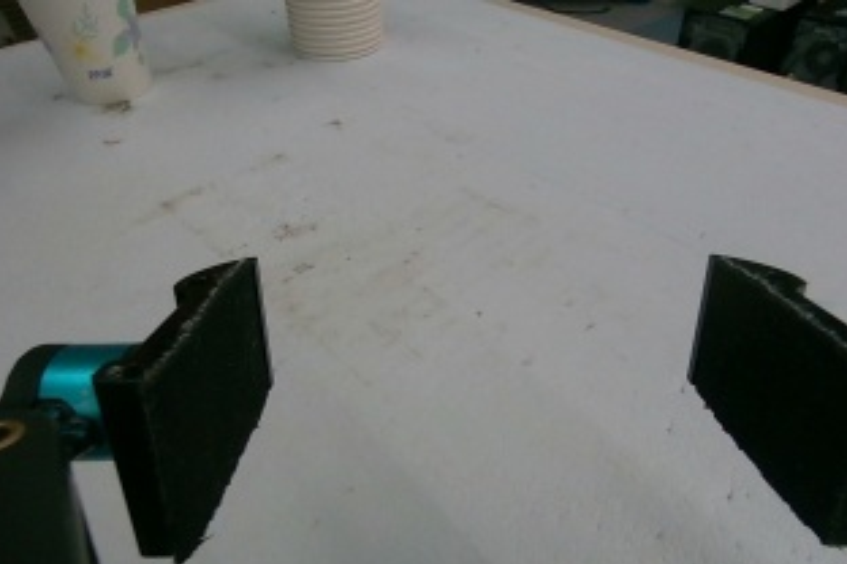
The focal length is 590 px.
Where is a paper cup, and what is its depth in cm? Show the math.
Location: (88, 28)
Edge pixels: (53, 55), (138, 36)
Size in the image = sqrt((138 - 53)^2 + (55 - 36)^2) = 87 px
Actual size: about 5.4 cm
Depth = focal length * actual size / size in the image = 590 * 5.4 / 87 = 36.6 cm
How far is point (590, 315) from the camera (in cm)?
23.9
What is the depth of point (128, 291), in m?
0.257
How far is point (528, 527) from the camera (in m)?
0.175
